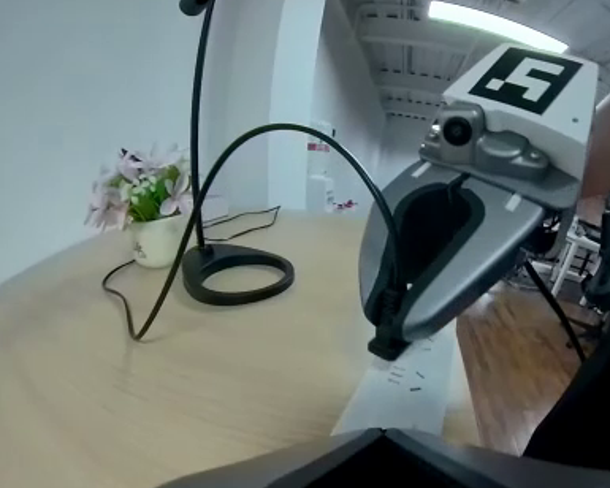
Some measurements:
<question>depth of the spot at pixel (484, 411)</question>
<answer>roughly 674 millimeters</answer>
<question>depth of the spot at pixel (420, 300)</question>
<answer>roughly 94 millimeters</answer>
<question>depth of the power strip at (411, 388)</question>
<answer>roughly 112 millimeters</answer>
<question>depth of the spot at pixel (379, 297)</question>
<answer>roughly 118 millimeters</answer>
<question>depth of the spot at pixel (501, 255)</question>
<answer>roughly 86 millimeters</answer>
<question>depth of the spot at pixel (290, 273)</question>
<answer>roughly 334 millimeters</answer>
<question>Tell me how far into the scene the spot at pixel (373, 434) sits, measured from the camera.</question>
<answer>roughly 78 millimeters</answer>
